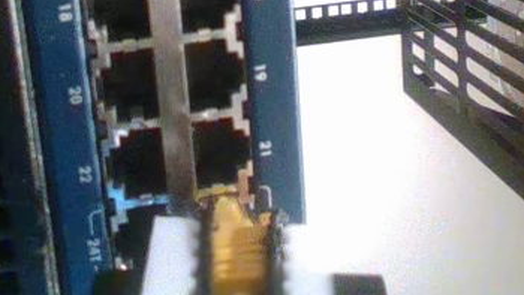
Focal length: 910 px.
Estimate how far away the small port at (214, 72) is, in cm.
16.8
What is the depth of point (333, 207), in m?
2.838
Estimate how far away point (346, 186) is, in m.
2.825
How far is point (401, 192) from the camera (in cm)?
284.3
